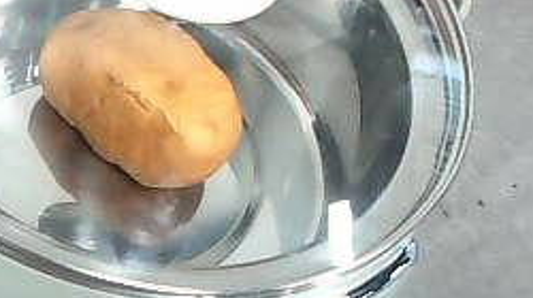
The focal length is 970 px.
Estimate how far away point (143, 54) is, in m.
0.387
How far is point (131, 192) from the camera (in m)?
0.423
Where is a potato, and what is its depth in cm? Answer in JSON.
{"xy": [133, 81], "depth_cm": 38.1}
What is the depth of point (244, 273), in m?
0.301
